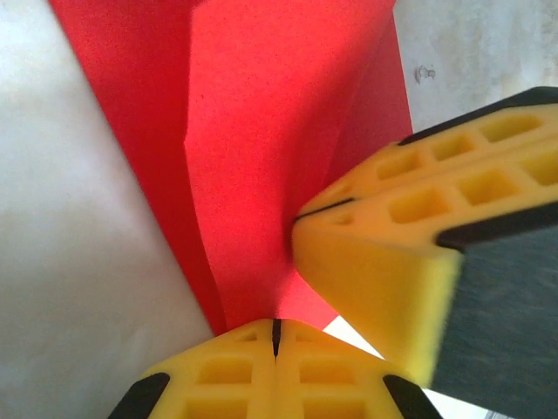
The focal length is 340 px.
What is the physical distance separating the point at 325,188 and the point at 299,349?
1.75 inches

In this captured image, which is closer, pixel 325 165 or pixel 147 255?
pixel 147 255

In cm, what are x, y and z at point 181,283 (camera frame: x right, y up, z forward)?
(-2.1, -1.6, 7.8)

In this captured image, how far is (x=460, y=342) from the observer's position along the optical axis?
0.060 metres

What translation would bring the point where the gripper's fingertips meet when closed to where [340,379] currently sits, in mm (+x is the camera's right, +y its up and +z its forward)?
(13, -1, -22)

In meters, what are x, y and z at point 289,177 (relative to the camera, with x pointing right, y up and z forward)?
(0.004, 0.009, 0.084)

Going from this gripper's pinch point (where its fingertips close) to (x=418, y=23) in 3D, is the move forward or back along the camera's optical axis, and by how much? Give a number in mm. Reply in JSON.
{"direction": "forward", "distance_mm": 28}

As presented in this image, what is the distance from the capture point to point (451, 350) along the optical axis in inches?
2.43

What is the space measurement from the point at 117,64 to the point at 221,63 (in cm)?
1.9

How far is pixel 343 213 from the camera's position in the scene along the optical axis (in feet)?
0.248

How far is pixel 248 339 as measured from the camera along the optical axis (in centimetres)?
8.0

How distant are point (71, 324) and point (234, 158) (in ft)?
0.149

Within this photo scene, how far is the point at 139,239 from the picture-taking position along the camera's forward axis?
0.071m

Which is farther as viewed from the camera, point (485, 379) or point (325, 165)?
point (325, 165)

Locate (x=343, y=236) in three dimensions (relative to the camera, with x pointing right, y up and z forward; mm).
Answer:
(14, -5, 68)

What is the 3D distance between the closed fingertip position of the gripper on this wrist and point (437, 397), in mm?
123

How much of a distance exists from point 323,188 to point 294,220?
0.053ft

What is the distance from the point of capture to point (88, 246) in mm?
65

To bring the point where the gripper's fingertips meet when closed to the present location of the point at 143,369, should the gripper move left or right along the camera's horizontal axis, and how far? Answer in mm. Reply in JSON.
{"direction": "left", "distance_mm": 29}

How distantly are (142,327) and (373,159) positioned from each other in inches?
2.72

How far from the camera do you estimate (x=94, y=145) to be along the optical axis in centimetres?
6.4

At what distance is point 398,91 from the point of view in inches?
4.64

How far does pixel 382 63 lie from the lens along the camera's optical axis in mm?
110

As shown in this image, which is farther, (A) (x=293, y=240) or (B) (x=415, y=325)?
(A) (x=293, y=240)
